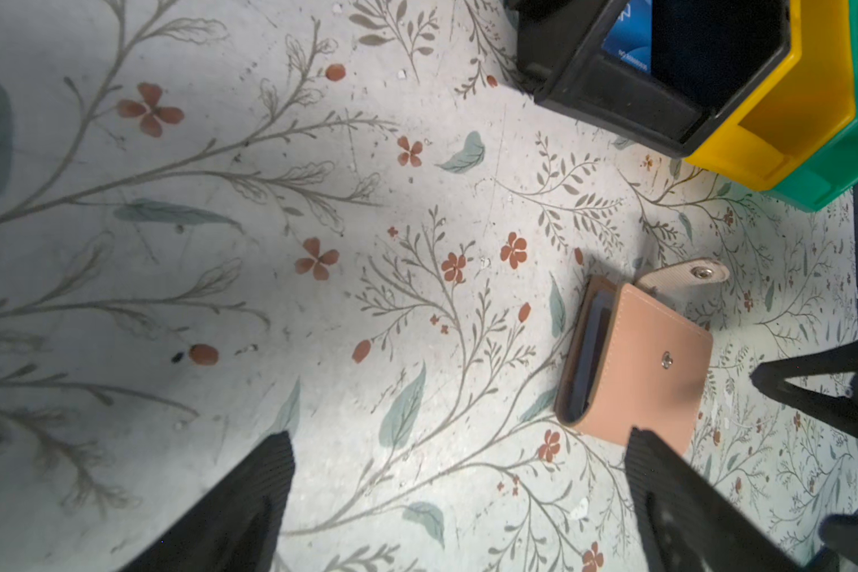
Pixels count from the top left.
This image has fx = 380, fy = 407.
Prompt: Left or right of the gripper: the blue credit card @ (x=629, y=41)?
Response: right

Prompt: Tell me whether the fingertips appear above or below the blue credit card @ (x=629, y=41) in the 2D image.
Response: below

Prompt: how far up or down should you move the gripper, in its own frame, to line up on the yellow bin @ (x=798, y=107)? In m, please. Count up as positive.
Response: 0.044

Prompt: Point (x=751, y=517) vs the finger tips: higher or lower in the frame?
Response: lower

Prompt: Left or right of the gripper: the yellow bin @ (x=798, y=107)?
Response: right

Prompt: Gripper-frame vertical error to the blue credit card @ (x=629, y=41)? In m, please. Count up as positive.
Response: 0.083

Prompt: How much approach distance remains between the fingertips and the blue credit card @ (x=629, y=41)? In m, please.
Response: 0.170

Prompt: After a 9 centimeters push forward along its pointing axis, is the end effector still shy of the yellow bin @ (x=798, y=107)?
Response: yes

